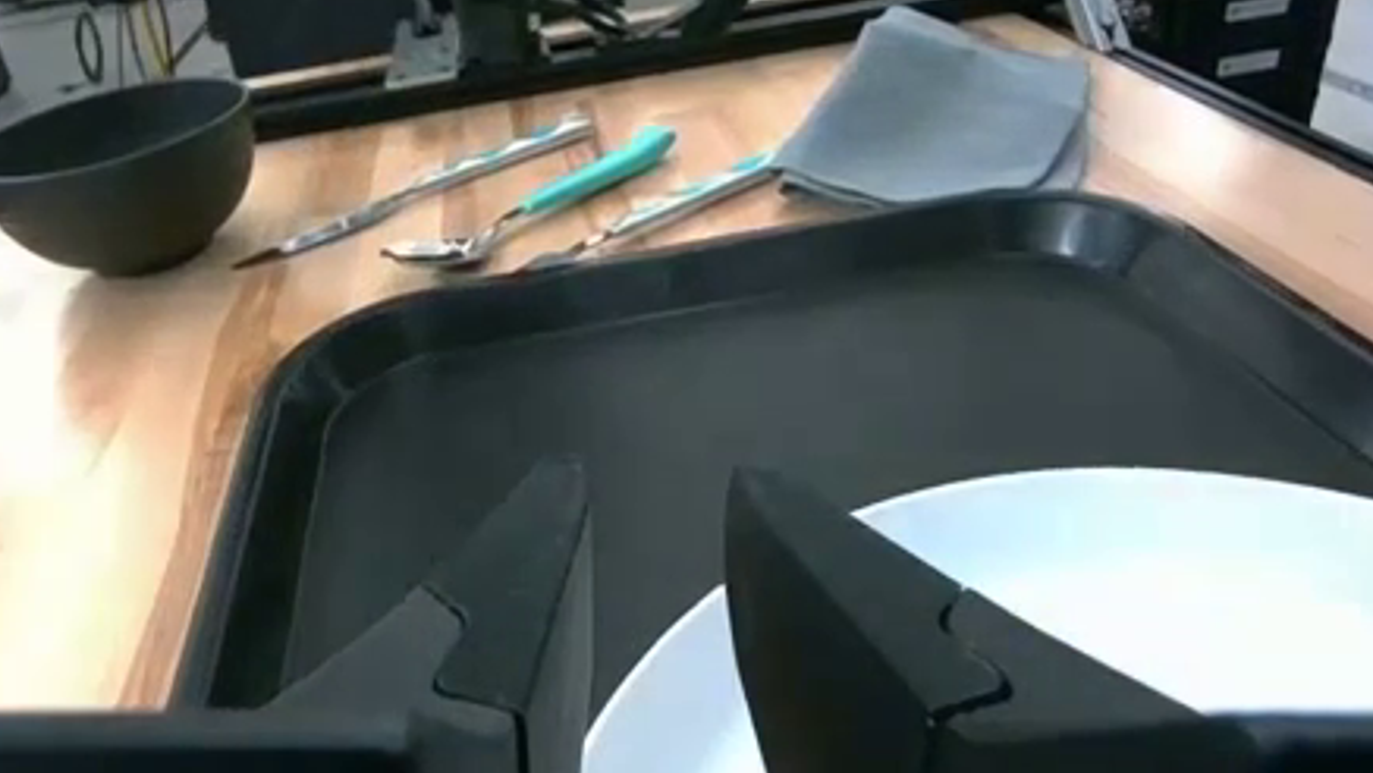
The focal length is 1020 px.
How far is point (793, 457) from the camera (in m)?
0.34
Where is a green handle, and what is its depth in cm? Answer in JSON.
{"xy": [636, 158], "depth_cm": 56.7}
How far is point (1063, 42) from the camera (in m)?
0.66
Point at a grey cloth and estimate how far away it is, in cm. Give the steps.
Position in the image: (950, 114)
Edges: (815, 106), (1085, 106)
Span in the image = 1085 - 815 = 270 px
Actual span ≈ 13.7 cm
Distance = focal length × actual span / span in the image = 1020 × 13.7 / 270 = 51.8 cm
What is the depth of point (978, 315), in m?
0.40
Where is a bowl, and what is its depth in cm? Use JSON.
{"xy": [105, 183], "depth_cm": 50.2}
